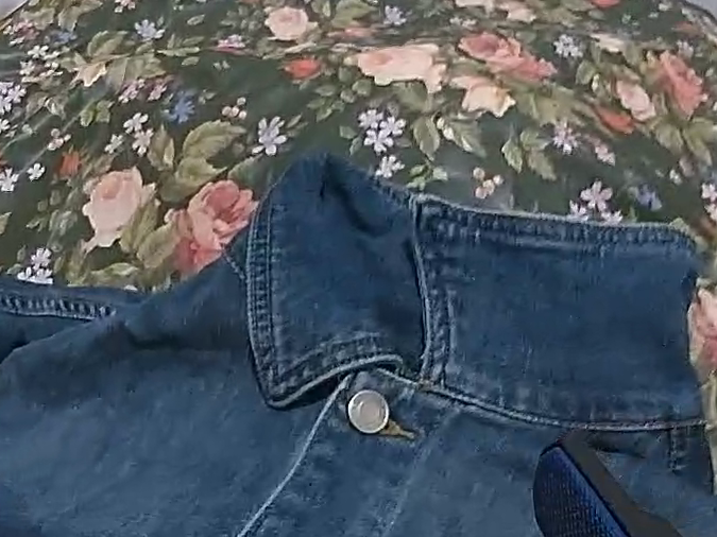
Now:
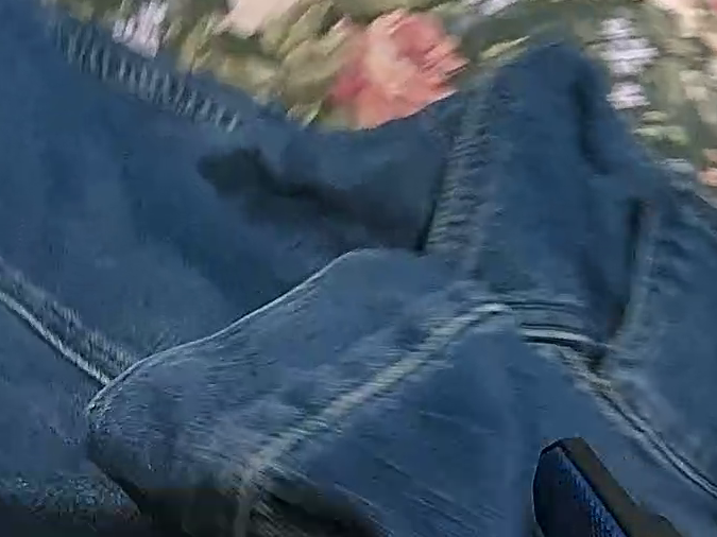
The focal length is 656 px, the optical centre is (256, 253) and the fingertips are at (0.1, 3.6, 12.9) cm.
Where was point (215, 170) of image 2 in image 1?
[103, 350]
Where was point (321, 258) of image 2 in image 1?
[185, 381]
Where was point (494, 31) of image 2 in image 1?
[277, 167]
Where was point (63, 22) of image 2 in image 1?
out of view
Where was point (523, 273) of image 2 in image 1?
[319, 331]
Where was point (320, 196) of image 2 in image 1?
[172, 338]
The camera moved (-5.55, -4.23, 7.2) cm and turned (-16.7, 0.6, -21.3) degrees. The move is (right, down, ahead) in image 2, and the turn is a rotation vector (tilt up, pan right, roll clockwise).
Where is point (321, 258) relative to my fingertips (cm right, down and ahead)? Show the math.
Same point in image 1: (185, 381)
Lens distortion: small
Without the rotation = (185, 381) rotated by (16.7, -0.6, 21.3) degrees = (173, 157)
Shift in x = 173 - 321 = -148 px
Pixels from centre = 173 - 256 = -83 px
Depth = (focal length * move right - pixels from centre * move ahead) / shift = (656 * (-5.55) - (-83) * 7.2) / (-148) = (-3640.8 - (-597.6)) / (-148) = -3043.2 / (-148) = 20.6 cm
Right of the camera = (x - centre x) * depth / focal length = (321 - 256) * 20.6 / 656 = 2.0 cm
Down from the camera = (y - centre y) * depth / focal length = (258 - 253) * 20.6 / 656 = 0.2 cm
From the fingertips = (right, down, depth) - fingertips = (2.0, 0.2, 20.6) - (0.1, 3.6, 12.9) = (1.9, -3.4, 7.7) cm
Is that point where the fingertips would close? no
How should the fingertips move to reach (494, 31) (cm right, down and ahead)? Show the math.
Same point in image 1: (277, 167)
Lens distortion: too large to triangulate
Estimated depth ≈ 24.3 cm
Right of the camera ≈ 9.7 cm
Down from the camera ≈ -9.1 cm
From the fingertips = (right, down, depth) - fingertips = (9.7, -9.1, 24.3) - (0.1, 3.6, 12.9) = (9.6, -12.7, 11.4) cm
Is that point where the fingertips would close? no
